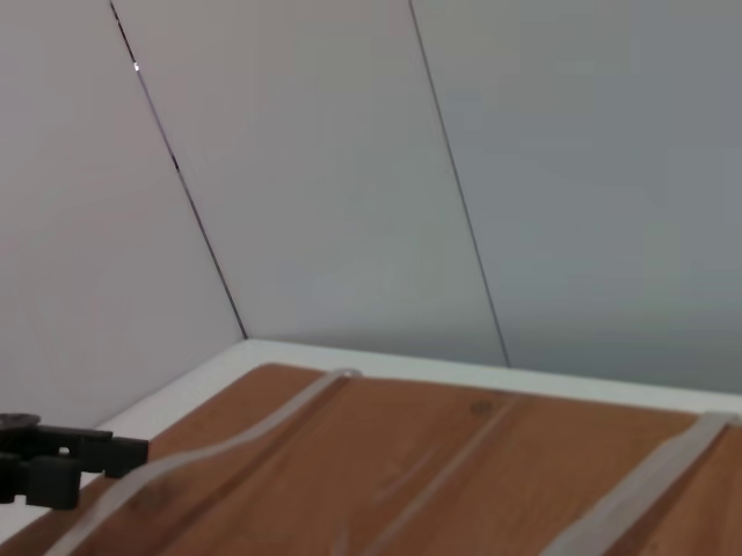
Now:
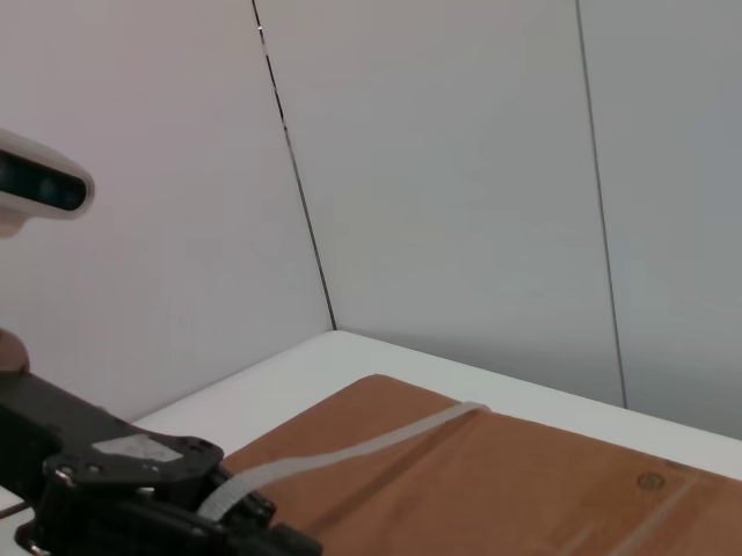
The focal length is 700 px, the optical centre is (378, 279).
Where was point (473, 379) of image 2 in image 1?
[346, 353]
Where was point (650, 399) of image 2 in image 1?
[498, 347]
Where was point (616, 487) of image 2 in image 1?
[454, 416]
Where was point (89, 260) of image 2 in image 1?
out of view
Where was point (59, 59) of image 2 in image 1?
out of view
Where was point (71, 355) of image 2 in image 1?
out of view
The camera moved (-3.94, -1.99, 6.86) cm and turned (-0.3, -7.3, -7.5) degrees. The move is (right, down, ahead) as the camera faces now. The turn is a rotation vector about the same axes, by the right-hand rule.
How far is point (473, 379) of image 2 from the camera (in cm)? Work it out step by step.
In image 1: (346, 353)
Lens distortion: small
Corrected for the turn = (346, 353) rotated by (0.3, 7.3, 7.5) degrees = (426, 350)
Shift in x = 426 - 473 = -47 px
Pixels from centre = 426 - 378 = 48 px
Depth = (focal length * move right - pixels from centre * move ahead) / shift = (700 * (-3.94) - 48 * 6.86) / (-47) = (-2758 - 329.28) / (-47) = -3087.28 / (-47) = 65.7 cm
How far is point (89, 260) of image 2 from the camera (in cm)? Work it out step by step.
In image 1: out of view, so can't triangulate
Estimated depth: about 70.6 cm
